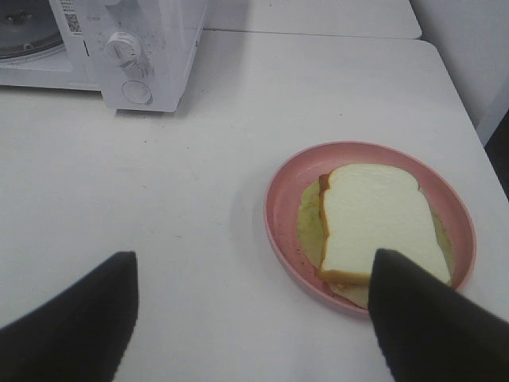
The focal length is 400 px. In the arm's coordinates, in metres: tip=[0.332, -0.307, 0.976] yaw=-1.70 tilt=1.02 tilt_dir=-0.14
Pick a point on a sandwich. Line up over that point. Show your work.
Sandwich: at (374, 227)
Where the gripper would land: below the image
Offset right in the image ≈ 0.120 m
Offset up in the image ≈ 0.138 m
Image right, in the arm's axes = (cos(yaw), sin(yaw)) = (cos(-1.70), sin(-1.70)) = (-0.129, -0.992)
Image up, in the arm's axes = (-sin(yaw), cos(yaw)) = (0.992, -0.129)
Move = offset right × image right + offset up × image up = 0.120 × (-0.129, -0.992) + 0.138 × (0.992, -0.129) = (0.121, -0.137) m
Target = tip + move = (0.332, -0.307) + (0.121, -0.137) = (0.453, -0.444) m
Distance to move = √(0.121² + (-0.137)²) = 0.183 m
Lined up before moving (within 0.02 m)? 0.183 ≥ 0.02, so no
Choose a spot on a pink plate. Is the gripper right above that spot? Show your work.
Pink plate: at (286, 187)
Where the gripper would land: below the image
Offset right in the image ≈ 0.048 m
Offset up in the image ≈ 0.213 m
Image right, in the arm's axes = (cos(yaw), sin(yaw)) = (cos(-1.70), sin(-1.70)) = (-0.129, -0.992)
Image up, in the arm's axes = (-sin(yaw), cos(yaw)) = (0.992, -0.129)
Move = offset right × image right + offset up × image up = 0.048 × (-0.129, -0.992) + 0.213 × (0.992, -0.129) = (0.205, -0.075) m
Target = tip + move = (0.332, -0.307) + (0.205, -0.075) = (0.537, -0.382) m
Distance to move = √(0.205² + (-0.075)²) = 0.218 m
Lined up (within 0.02 m)? 0.218 ≥ 0.02, so no
